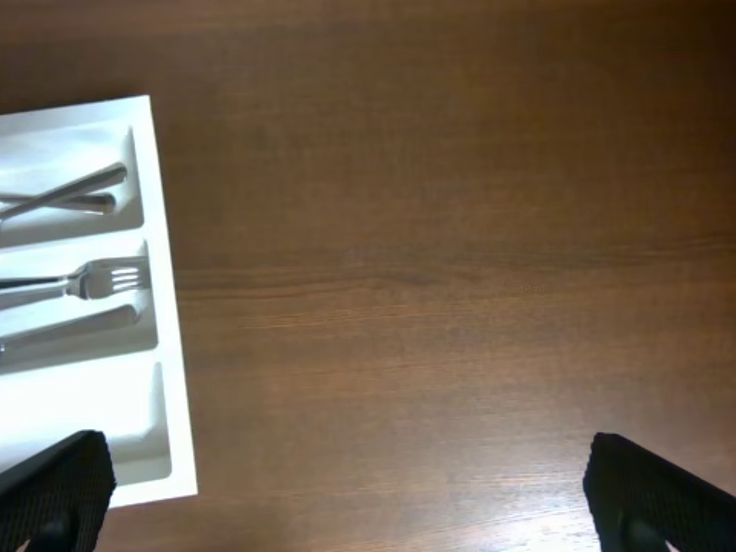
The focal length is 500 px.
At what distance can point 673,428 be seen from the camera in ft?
1.572

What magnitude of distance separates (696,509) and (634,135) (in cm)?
53.1

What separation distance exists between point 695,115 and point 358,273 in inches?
15.31

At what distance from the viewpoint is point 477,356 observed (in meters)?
0.469

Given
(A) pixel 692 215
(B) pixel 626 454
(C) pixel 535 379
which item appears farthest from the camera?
(A) pixel 692 215

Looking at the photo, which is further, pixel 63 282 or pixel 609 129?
pixel 609 129

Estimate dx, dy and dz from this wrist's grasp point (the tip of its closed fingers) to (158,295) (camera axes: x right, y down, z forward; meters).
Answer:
(-0.168, -0.019, 0.308)

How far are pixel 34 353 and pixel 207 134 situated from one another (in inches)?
10.03

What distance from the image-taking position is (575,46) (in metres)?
0.524

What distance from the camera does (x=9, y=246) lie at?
0.439 metres

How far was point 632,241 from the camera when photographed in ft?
1.642

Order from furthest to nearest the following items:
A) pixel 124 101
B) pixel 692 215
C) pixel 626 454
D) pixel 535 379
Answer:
pixel 692 215 → pixel 535 379 → pixel 124 101 → pixel 626 454

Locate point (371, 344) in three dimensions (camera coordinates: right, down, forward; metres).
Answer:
(0.003, 0.063, 0.461)

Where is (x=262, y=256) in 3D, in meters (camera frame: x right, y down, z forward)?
(-0.098, -0.018, 0.461)

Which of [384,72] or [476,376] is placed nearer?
[476,376]

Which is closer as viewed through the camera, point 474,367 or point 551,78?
point 474,367

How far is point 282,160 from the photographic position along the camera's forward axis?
476mm

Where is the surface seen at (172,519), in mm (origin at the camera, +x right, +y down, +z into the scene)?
(-170, 212, 423)

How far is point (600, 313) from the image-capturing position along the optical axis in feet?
1.597

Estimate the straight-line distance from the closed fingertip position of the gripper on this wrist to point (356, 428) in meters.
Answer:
0.369

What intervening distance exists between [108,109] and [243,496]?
355 mm

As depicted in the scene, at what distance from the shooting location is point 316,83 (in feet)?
1.607

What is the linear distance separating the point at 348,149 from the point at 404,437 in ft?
0.906

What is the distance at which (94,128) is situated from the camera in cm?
41.5

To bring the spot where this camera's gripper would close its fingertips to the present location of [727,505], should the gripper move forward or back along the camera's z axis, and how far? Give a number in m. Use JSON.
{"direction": "back", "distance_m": 0.028}

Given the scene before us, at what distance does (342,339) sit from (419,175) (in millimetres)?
175

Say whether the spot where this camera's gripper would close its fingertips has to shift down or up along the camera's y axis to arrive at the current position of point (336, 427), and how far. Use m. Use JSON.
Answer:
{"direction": "down", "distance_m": 0.102}
